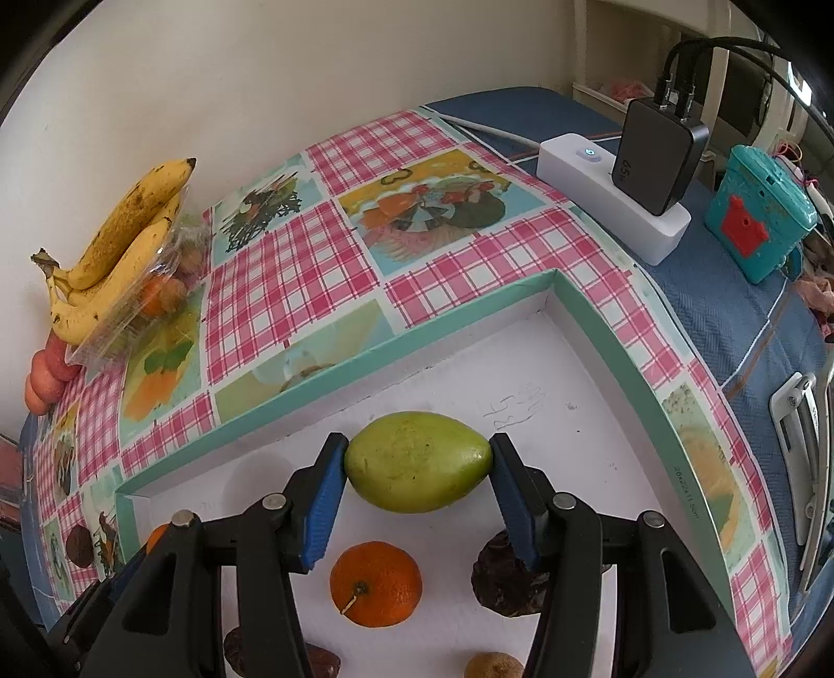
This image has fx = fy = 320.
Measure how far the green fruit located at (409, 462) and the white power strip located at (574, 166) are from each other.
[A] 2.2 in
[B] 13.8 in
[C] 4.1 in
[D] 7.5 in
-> [D] 7.5 in
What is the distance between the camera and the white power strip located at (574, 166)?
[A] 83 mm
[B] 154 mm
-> [B] 154 mm
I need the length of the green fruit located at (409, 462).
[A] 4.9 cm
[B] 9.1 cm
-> [A] 4.9 cm
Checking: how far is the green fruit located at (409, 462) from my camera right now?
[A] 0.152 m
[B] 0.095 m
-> [B] 0.095 m
